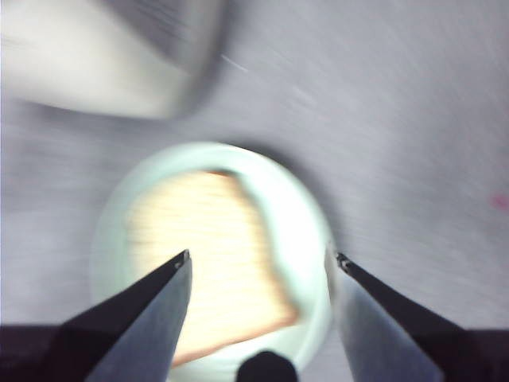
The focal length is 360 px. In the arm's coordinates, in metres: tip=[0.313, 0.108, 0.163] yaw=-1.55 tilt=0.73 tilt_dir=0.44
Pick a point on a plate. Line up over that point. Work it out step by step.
Plate: pixel (310, 231)
Going straight down, the gripper lands at: (328, 277)
Gap right in the picture ≈ -0.009 m
Gap up in the picture ≈ 0.033 m
Picture right, in the arm's axes = (cos(yaw), sin(yaw)) = (cos(-1.55), sin(-1.55)) = (0.021, -1.000)
Picture up, in the arm's axes = (-sin(yaw), cos(yaw)) = (1.000, 0.021)
Move = gap right × picture right + gap up × picture up = -0.009 × (0.021, -1.000) + 0.033 × (1.000, 0.021) = (0.033, 0.010) m
Target = tip + move = (0.313, 0.108) + (0.033, 0.010) = (0.346, 0.118) m
Distance to move = √(0.033² + 0.010²) = 0.034 m
Already lined up (within 0.02 m)? 0.034 ≥ 0.02, so no
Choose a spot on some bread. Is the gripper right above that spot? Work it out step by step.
Bread: pixel (206, 255)
Going straight down, the gripper lands at: (328, 277)
Gap right in the picture ≈ -0.094 m
Gap up in the picture ≈ 0.017 m
Picture right, in the arm's axes = (cos(yaw), sin(yaw)) = (cos(-1.55), sin(-1.55)) = (0.021, -1.000)
Picture up, in the arm's axes = (-sin(yaw), cos(yaw)) = (1.000, 0.021)
Move = gap right × picture right + gap up × picture up = -0.094 × (0.021, -1.000) + 0.017 × (1.000, 0.021) = (0.015, 0.094) m
Target = tip + move = (0.313, 0.108) + (0.015, 0.094) = (0.328, 0.202) m
Distance to move = √(0.015² + 0.094²) = 0.095 m
Lined up (within 0.02 m)? 0.095 ≥ 0.02, so no
